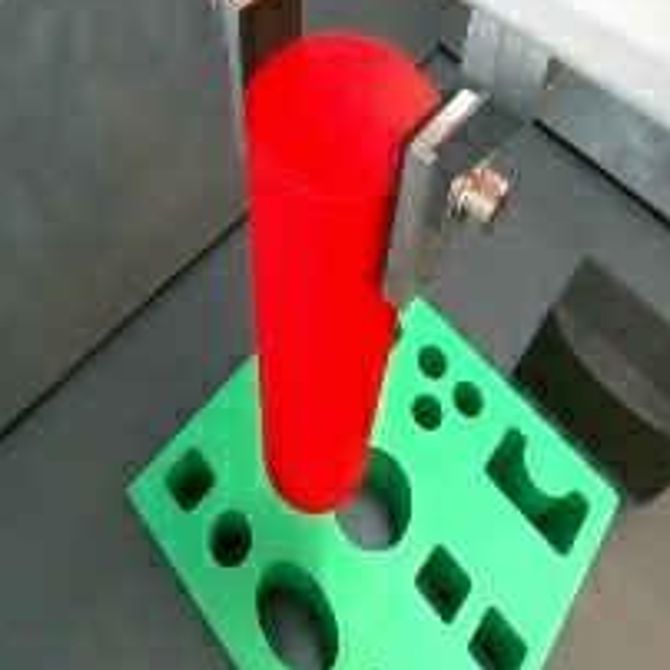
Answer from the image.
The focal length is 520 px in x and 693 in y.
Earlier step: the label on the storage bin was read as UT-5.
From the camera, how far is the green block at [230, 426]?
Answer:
0.344 m
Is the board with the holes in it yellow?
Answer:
No, the board is green.
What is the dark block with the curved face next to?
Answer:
The green board with holes
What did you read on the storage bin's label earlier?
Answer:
The storage bin's label read UT-5.
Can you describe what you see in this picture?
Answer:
A metal gripper holds a long red cylinder above a green board with holes of various shapes, with a dark block with a curved face beside it on a grey surface.
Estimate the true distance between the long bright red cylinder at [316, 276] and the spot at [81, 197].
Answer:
0.322 m
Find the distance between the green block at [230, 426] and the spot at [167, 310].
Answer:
0.132 m
